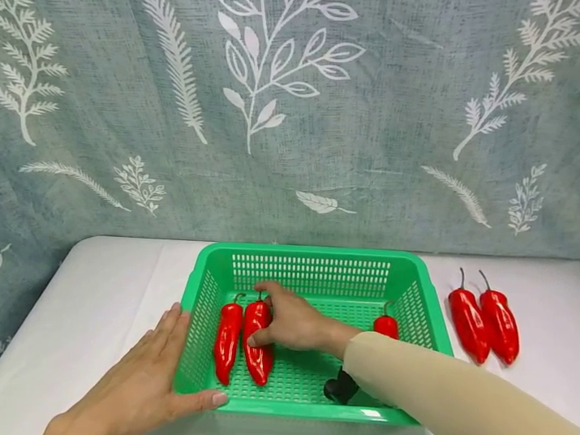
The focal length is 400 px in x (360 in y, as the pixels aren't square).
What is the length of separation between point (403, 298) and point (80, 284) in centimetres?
54.0

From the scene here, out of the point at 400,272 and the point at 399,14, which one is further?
the point at 400,272

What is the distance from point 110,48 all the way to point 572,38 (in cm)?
53.1

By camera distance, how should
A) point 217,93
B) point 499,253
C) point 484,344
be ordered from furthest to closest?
1. point 499,253
2. point 484,344
3. point 217,93

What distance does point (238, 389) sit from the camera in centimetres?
56.6

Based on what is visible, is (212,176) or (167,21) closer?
(167,21)

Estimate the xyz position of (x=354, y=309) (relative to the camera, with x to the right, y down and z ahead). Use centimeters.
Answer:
(10.4, 16.4, 66.1)

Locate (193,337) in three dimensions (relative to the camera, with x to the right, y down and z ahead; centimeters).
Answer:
(-13.0, 18.0, 55.2)

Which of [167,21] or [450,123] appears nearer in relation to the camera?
[167,21]

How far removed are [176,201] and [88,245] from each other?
9.05 inches

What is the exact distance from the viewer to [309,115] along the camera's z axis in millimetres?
533

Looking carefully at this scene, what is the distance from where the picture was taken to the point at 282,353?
618 millimetres

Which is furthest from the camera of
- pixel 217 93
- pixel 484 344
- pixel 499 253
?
pixel 499 253

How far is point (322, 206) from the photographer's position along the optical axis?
650 mm

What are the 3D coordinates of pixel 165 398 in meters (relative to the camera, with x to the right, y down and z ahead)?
(-0.132, 0.211, 0.434)

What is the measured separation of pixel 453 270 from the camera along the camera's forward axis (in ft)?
2.45

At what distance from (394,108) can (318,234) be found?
29.4 centimetres

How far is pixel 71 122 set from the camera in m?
0.57

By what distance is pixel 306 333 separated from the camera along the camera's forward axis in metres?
0.51

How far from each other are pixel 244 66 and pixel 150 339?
0.39 m

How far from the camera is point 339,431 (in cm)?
53.2

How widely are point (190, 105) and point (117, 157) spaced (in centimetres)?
17.1

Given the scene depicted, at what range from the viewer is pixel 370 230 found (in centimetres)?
70.1
